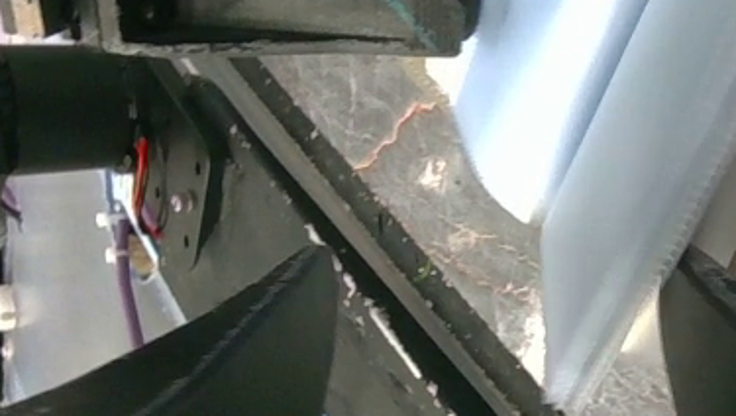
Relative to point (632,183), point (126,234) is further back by 0.34 meters.
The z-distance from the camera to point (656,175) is 0.16 meters.
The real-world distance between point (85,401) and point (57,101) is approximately 0.35 meters.
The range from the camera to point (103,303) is 0.57 meters.
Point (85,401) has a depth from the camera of 0.09 meters.
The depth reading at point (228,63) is 0.38 meters.
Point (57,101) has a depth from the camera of 0.41 meters.
